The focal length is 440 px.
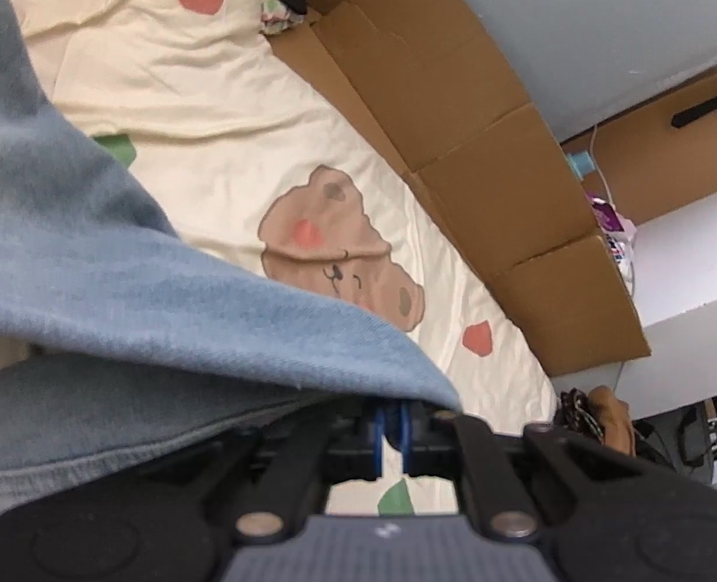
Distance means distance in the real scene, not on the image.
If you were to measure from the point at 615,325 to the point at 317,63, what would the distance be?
62.9cm

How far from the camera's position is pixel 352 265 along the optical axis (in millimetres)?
448

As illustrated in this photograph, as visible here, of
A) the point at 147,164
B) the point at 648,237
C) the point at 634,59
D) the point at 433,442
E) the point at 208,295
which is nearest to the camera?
the point at 433,442

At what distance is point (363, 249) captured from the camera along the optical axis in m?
0.465

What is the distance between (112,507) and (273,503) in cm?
2.9

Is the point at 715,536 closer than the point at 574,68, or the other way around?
the point at 715,536

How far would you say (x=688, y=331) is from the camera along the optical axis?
57.6 centimetres

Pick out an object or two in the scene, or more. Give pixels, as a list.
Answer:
- light blue-grey garment (71,234)

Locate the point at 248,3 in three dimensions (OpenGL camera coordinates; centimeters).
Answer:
(-12.8, 32.1, -39.5)

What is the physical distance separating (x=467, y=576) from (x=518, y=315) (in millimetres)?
715

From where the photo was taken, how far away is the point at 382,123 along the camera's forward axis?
0.649m

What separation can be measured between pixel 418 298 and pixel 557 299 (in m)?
0.302

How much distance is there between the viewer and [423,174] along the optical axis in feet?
2.239

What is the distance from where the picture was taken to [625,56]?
51.9 centimetres

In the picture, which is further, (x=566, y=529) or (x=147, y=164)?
(x=147, y=164)

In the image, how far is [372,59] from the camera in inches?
23.20

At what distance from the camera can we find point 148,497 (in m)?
0.062

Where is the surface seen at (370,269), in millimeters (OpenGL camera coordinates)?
(12, 23, -465)
